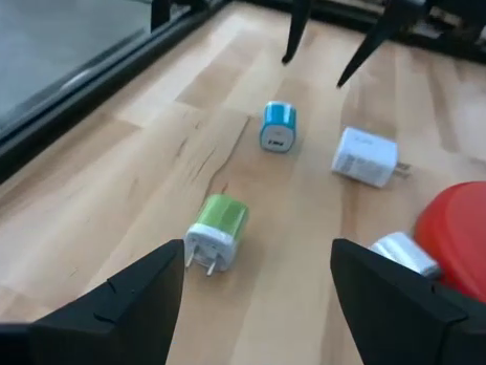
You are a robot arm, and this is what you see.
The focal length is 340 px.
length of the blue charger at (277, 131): 1.6 inches
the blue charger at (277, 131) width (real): 1.1 inches
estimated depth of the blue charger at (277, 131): 10.9 inches
